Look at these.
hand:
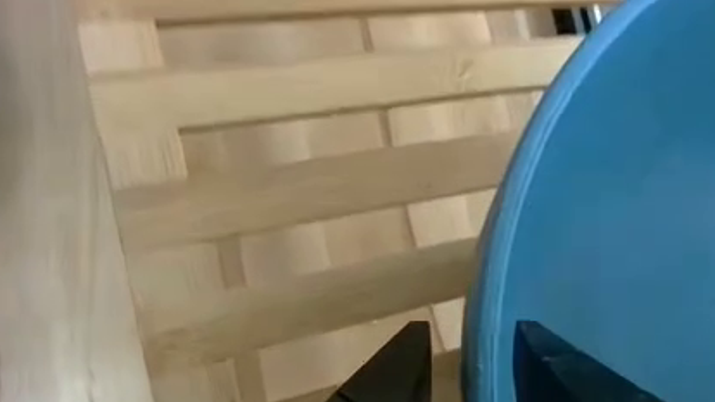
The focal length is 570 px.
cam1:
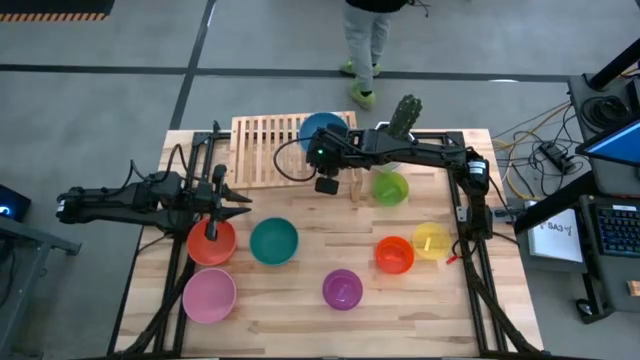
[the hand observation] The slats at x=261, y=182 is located 0.07 m from the end effector's fingertips.
